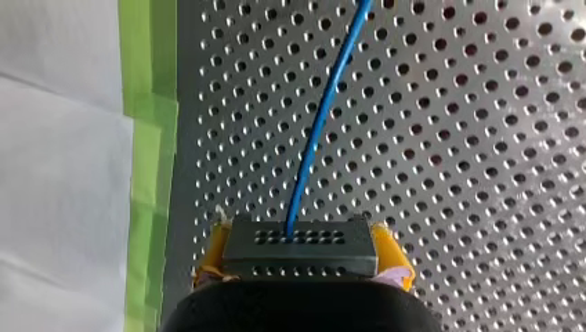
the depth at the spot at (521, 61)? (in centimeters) Its depth is about 27.6cm.
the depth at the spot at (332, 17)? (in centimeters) Its depth is about 29.3cm.
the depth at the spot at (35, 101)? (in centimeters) Its depth is about 38.7cm.
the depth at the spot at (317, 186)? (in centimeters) Its depth is about 34.9cm.
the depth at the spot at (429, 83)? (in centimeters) Its depth is about 29.5cm.
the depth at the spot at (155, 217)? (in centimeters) Its depth is about 40.5cm.
